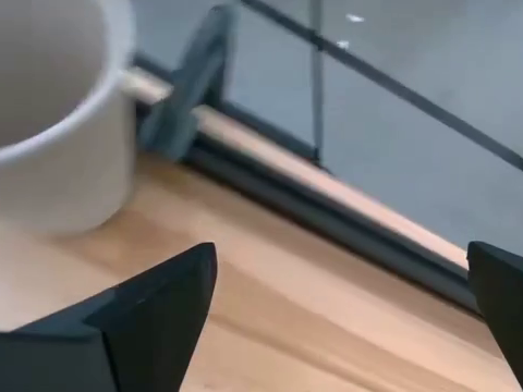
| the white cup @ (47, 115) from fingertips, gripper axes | left 15.2 cm, then up 3.4 cm, then forward 9.2 cm |
